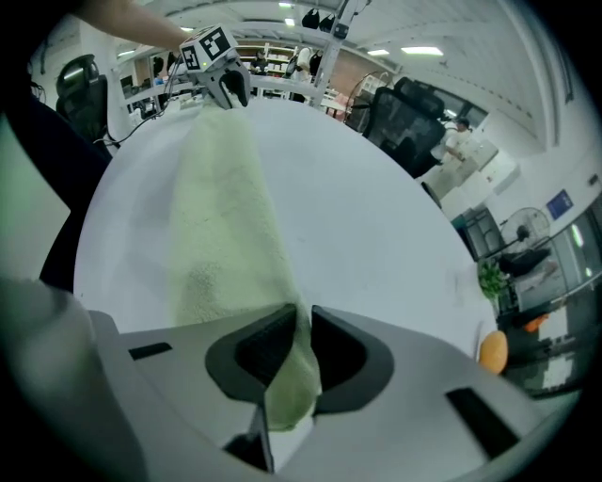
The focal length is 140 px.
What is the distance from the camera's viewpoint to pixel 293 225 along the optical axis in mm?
148

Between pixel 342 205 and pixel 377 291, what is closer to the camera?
pixel 377 291

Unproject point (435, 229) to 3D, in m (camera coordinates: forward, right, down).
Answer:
(0.224, 0.266, -0.018)

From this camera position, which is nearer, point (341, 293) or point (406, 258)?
point (341, 293)

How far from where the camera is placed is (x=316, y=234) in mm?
149

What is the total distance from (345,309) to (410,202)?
0.254m

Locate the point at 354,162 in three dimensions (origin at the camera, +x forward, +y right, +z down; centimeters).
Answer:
(25.6, 10.3, -15.2)

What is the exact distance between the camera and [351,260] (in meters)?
0.144

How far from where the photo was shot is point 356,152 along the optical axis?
28.7cm

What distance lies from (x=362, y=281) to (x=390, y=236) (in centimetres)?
8.7

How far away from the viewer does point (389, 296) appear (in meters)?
0.134

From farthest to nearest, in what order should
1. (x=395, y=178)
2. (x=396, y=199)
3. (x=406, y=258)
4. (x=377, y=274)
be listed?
(x=395, y=178) → (x=396, y=199) → (x=406, y=258) → (x=377, y=274)

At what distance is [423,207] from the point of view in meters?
0.251

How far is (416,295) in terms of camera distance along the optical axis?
0.142 m

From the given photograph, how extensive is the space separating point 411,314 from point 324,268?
11.9cm

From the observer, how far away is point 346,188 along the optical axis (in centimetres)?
20.3

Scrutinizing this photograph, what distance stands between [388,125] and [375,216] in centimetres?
94.9

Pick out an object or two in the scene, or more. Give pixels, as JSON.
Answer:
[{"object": "towel", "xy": [226, 216]}]
